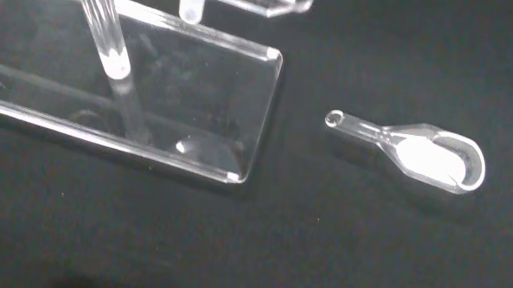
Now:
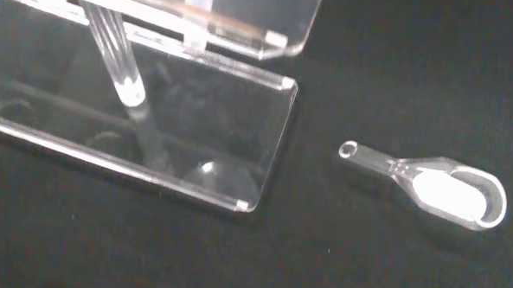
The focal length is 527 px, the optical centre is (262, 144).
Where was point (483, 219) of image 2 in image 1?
[463, 182]
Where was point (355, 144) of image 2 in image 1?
[340, 113]
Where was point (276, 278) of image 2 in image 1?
[268, 247]
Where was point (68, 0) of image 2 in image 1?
out of view
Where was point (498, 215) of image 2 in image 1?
[478, 178]
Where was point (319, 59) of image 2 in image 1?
[301, 31]
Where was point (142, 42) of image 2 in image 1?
[124, 13]
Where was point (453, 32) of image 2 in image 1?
[430, 3]
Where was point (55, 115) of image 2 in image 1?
[37, 92]
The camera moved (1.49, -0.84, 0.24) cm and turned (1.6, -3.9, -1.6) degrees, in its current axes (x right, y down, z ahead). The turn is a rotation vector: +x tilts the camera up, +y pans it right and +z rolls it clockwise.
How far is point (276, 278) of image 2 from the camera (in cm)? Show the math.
Same point in image 1: (268, 247)
Lens distortion: small
With the camera's turn undone = (268, 247) rotated by (-1.6, 3.9, 1.6) degrees = (301, 263)
Disparity in x = 301 - 276 = 25 px
Pixels from centre = 301 - 262 = 39 px
Depth = (focal length * move right - pixels from centre * move ahead) / disparity = (527 * 1.49 - 39 * 0.24) / 25 = (785.23 - 9.36) / 25 = 775.87 / 25 = 31.0 cm
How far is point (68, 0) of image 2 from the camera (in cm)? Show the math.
Same point in image 1: out of view, so can't triangulate
Depth by eye ~ 36.5 cm
